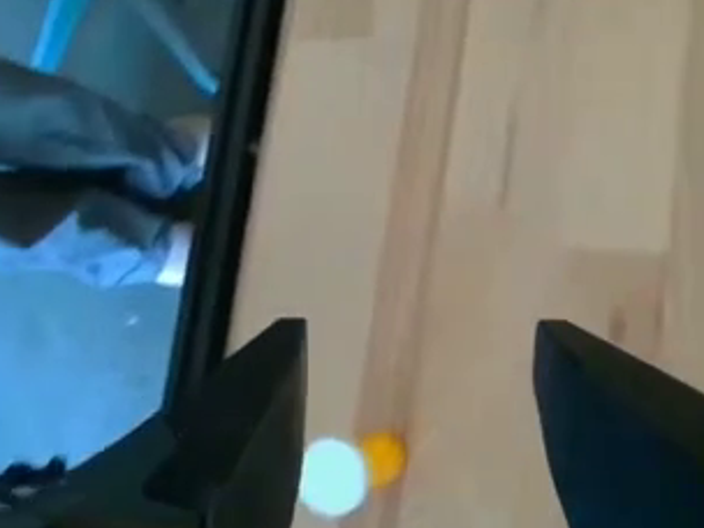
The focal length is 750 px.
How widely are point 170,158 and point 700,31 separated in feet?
3.273

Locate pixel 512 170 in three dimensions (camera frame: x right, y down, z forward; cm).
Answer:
(7.1, -4.2, 32.4)

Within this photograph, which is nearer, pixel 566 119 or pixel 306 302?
pixel 566 119

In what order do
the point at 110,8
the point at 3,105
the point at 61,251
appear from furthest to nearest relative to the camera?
the point at 110,8 > the point at 61,251 > the point at 3,105

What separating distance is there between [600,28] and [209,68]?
0.984m

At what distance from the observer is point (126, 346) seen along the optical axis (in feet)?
4.303

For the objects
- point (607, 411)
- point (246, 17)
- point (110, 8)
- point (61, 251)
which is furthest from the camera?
point (110, 8)

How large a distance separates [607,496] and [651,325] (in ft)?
0.754

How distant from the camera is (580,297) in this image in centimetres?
30.8

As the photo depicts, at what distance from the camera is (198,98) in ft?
4.134

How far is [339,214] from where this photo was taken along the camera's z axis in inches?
13.87

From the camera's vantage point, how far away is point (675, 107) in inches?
11.86

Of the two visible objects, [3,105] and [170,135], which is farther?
[170,135]

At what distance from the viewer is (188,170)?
3.989 feet

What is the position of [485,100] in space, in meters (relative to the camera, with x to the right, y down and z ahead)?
(0.060, -0.074, 0.331)

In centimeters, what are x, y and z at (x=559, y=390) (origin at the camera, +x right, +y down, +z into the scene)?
(2.7, 1.6, 9.9)

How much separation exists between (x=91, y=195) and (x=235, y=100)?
0.765 meters

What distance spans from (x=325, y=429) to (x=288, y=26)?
200 mm

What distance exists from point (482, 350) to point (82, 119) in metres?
0.869

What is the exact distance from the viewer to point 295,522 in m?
0.344

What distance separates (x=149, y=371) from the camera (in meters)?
1.290

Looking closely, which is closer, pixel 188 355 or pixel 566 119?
pixel 566 119

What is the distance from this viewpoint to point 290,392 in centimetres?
8.6
